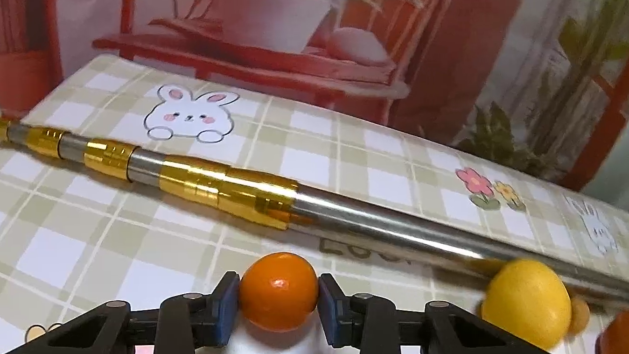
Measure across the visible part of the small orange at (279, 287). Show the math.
Physical span ≈ 3.4 cm
Edge pixels: (279, 252), (279, 332)
Span in the image = 332 - 252 = 80 px
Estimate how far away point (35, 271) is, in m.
0.153
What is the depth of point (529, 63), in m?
0.398
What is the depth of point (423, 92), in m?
0.471
